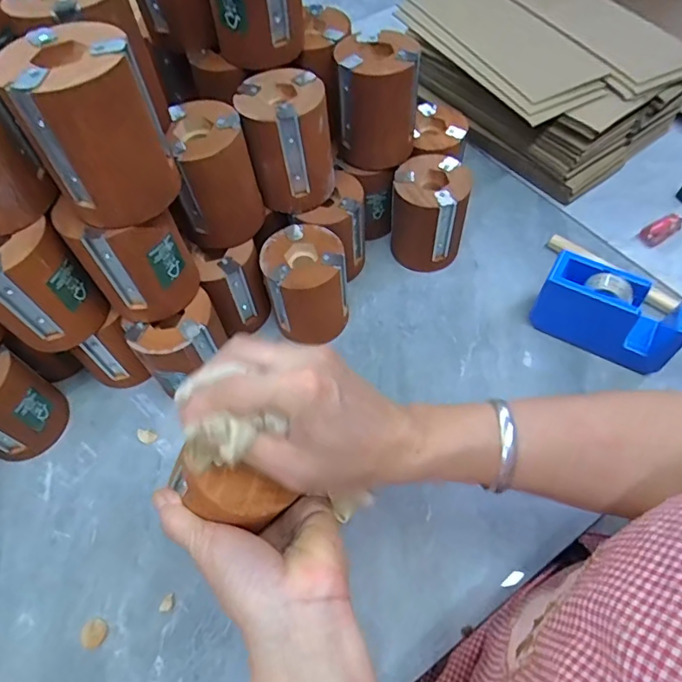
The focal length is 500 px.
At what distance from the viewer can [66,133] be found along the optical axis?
288 millimetres

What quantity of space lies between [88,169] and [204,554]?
24.1cm

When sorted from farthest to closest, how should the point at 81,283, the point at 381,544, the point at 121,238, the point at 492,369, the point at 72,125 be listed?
the point at 492,369 > the point at 381,544 > the point at 81,283 > the point at 121,238 > the point at 72,125

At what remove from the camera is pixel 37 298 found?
366 mm

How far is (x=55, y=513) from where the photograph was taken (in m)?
0.448

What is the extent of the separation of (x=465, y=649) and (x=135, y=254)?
38.5 cm

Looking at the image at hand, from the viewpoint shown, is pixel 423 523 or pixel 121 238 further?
pixel 423 523

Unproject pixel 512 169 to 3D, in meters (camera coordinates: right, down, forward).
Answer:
(0.216, -0.216, 0.635)

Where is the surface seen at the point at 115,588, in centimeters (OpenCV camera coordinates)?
(-18.5, 20.3, 41.3)

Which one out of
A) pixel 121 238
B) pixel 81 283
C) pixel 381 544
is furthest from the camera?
pixel 381 544

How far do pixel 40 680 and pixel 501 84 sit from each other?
0.719 metres

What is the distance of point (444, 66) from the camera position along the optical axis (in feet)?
2.031

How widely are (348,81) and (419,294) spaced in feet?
0.735

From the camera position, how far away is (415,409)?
0.321 metres

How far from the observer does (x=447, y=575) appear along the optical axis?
412 millimetres

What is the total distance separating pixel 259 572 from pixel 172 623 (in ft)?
0.610

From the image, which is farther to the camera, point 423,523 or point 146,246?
point 423,523

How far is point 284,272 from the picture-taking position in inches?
17.88

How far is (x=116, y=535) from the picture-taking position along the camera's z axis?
1.429 ft

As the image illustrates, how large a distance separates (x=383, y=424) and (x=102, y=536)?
0.296 metres

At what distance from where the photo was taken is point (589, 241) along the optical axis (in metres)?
0.574

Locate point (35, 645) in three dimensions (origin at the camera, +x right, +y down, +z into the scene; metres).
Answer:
(-0.238, 0.237, 0.392)

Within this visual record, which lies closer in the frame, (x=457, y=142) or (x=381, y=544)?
(x=381, y=544)
